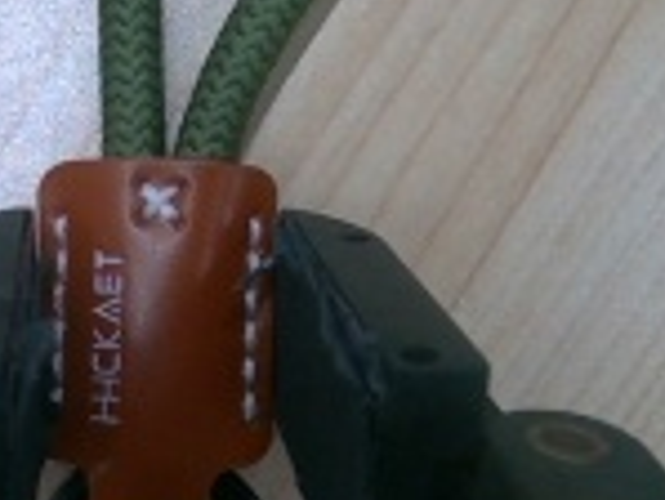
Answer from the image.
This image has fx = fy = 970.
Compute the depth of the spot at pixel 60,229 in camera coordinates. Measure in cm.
About 8.8 centimeters from the camera.
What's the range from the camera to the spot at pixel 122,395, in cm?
Roughly 8.7 centimeters from the viewpoint.
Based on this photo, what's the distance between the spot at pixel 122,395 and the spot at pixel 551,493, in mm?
approx 37 millimeters
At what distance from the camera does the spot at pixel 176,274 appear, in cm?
Its depth is about 8.7 centimeters.
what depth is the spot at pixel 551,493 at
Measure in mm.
It's 73 millimeters away.
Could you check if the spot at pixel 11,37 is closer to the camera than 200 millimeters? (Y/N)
Y
